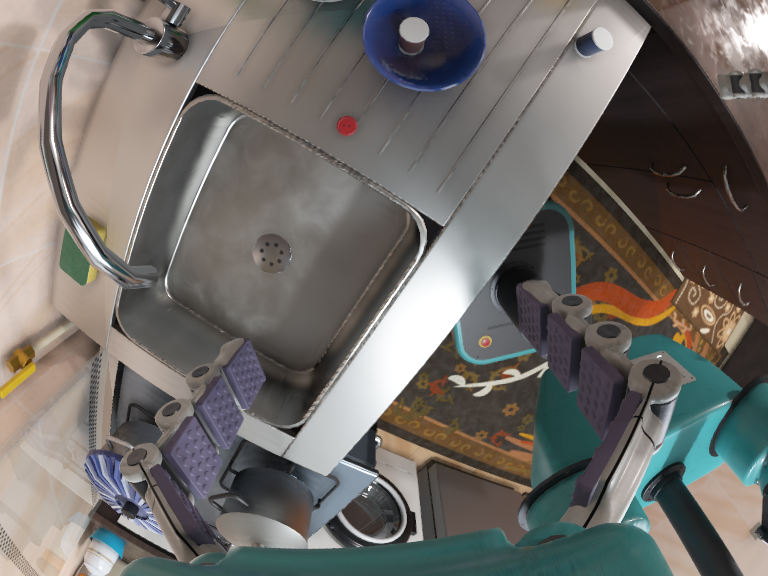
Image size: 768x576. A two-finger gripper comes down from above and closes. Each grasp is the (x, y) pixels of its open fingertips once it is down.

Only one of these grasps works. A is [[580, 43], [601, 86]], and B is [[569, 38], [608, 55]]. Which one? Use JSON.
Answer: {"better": "B", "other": "finger_hits_object"}

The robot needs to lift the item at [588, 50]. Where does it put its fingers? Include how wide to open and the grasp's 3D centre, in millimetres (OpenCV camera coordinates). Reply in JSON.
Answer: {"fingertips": [[579, 26], [600, 62]], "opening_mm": 51, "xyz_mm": [248, -294, 307]}

